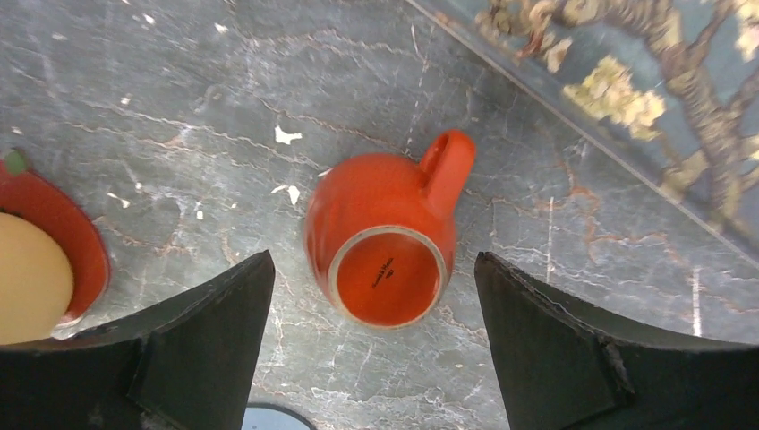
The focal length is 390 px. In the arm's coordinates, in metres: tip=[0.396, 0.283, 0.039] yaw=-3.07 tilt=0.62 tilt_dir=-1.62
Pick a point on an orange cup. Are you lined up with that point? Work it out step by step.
Orange cup: at (380, 223)
Going straight down, the gripper lands at: (373, 259)
Offset right in the image ≈ 0.001 m
Offset up in the image ≈ 0.022 m
Image right, in the arm's axes = (cos(yaw), sin(yaw)) = (cos(-3.07), sin(-3.07)) = (-0.997, -0.072)
Image up, in the arm's axes = (-sin(yaw), cos(yaw)) = (0.072, -0.997)
Move = offset right × image right + offset up × image up = 0.001 × (-0.997, -0.072) + 0.022 × (0.072, -0.997) = (0.001, -0.022) m
Goal = tip + move = (0.396, 0.283) + (0.001, -0.022) = (0.397, 0.261) m
Distance to move = √(0.001² + (-0.022)²) = 0.022 m
Lined up (within 0.02 m)? 0.022 ≥ 0.02, so no
